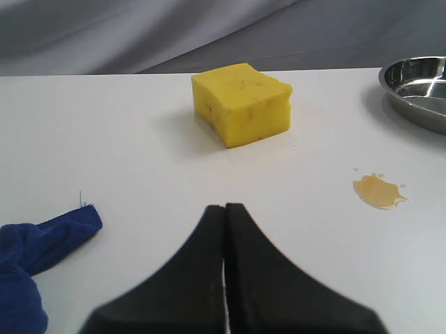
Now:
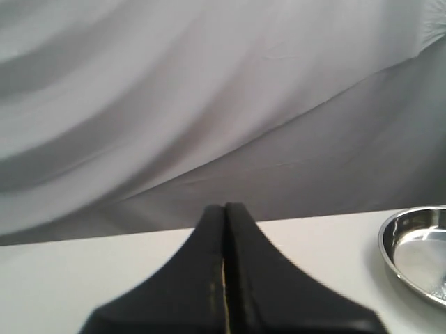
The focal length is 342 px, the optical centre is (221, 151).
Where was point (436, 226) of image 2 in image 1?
[440, 76]
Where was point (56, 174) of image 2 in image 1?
[46, 40]
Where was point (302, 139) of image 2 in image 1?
[310, 26]
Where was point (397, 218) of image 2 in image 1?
[402, 64]
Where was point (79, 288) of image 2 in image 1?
[64, 104]
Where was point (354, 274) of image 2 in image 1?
[349, 106]
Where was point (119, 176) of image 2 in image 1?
[113, 48]
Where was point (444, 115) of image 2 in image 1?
out of view
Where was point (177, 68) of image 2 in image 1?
out of view
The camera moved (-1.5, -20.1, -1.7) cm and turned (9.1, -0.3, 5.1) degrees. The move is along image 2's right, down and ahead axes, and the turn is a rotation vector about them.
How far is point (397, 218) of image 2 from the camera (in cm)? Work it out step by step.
Match in image 1: (402, 64)
Lens distortion: small
With the camera's turn undone = (402, 64) rotated by (-9.1, 0.3, -5.1) degrees = (393, 105)
Parallax in y = 105 - 218 = -113 px
Pixels from centre = 105 - 151 = -46 px
Depth = (focal length · move down - pixels from centre · move ahead) / parallax = (342 · (-20.1) - (-46) · (-1.7)) / (-113) = (-6874.2 - 78.2) / (-113) = -6952.4 / (-113) = 61.5 cm
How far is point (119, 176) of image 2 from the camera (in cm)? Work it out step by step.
Match in image 1: (113, 48)
Lens distortion: small
With the camera's turn undone = (113, 48) rotated by (-9.1, 0.3, -5.1) degrees = (112, 115)
Parallax in y = 115 - 176 = -61 px
Pixels from centre = 115 - 151 = -36 px
Depth = (focal length · move down - pixels from centre · move ahead) / parallax = (342 · (-20.1) - (-36) · (-1.7)) / (-61) = (-6874.2 - 61.2) / (-61) = -6935.4 / (-61) = 113.7 cm
